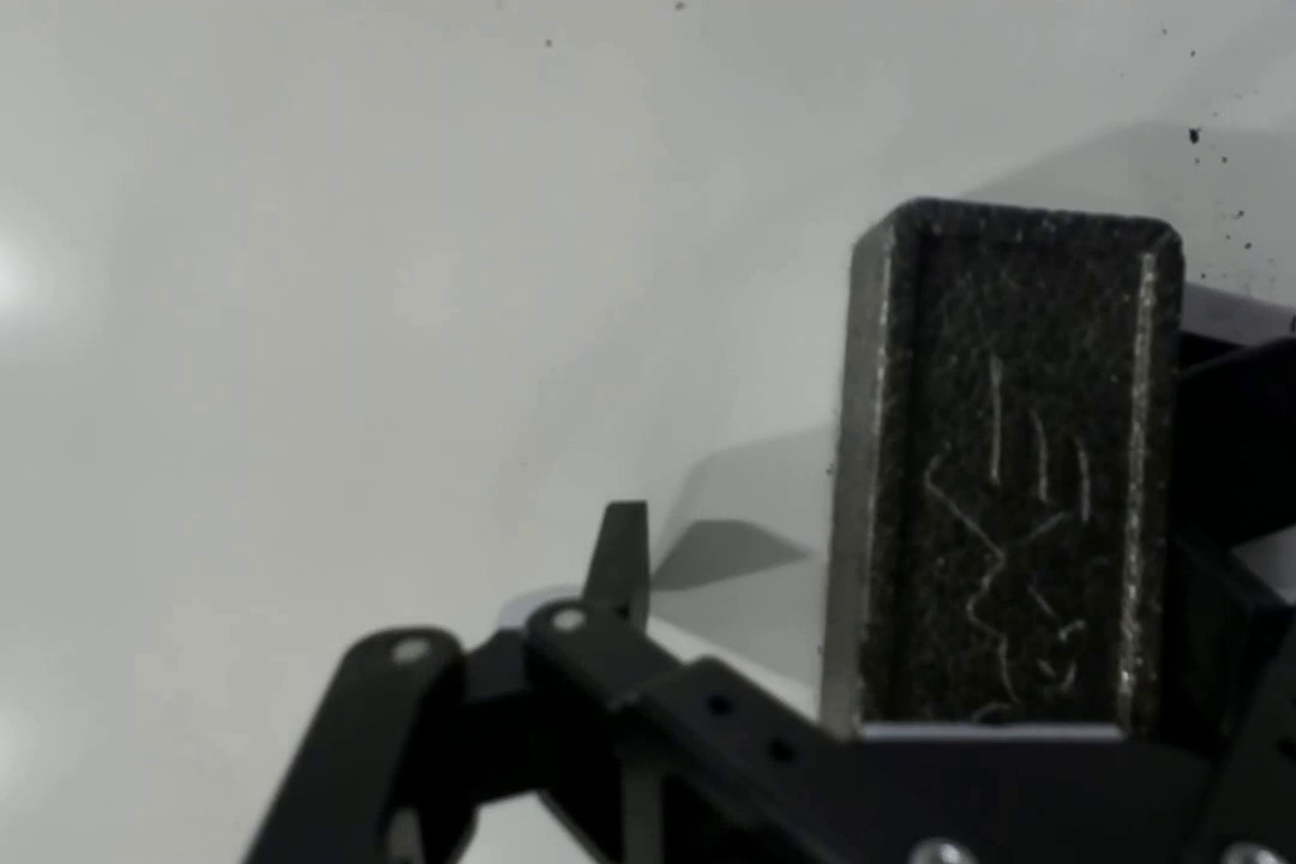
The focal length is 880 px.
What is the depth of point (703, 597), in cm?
16.5
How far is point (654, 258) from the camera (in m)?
0.17
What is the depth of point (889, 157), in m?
0.17
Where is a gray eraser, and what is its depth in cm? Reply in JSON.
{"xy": [1023, 480], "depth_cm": 14.3}
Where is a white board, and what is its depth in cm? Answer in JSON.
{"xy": [363, 360], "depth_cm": 16.0}
